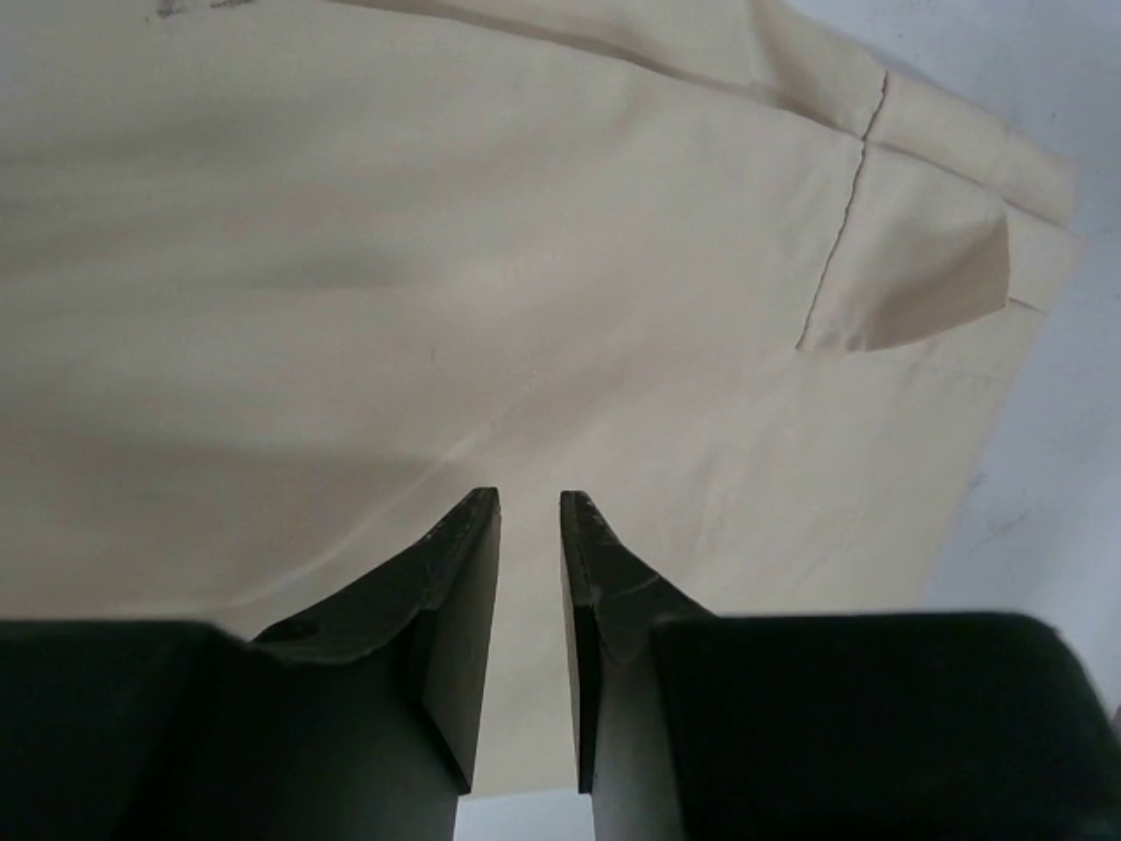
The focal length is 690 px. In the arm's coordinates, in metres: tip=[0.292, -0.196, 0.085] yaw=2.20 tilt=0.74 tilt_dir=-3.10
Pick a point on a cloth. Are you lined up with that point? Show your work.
Cloth: at (524, 263)
Where the gripper would land if lowered straight down: (448, 431)
Error right in the picture ≈ 0.026 m
Error up in the picture ≈ 0.048 m
Picture right, in the arm's axes = (cos(yaw), sin(yaw)) = (cos(2.20), sin(2.20)) = (-0.589, 0.808)
Picture up, in the arm's axes = (-sin(yaw), cos(yaw)) = (-0.808, -0.589)
Move = error right * picture right + error up * picture up = 0.026 * (-0.589, 0.808) + 0.048 * (-0.808, -0.589) = (-0.054, -0.007) m
Goal = tip + move = (0.292, -0.196) + (-0.054, -0.007) = (0.238, -0.203) m
Length of the move = sqrt((-0.054)^2 + (-0.007)^2) = 0.054 m
Lined up (within 0.02 m)? 0.054 >= 0.02, so no
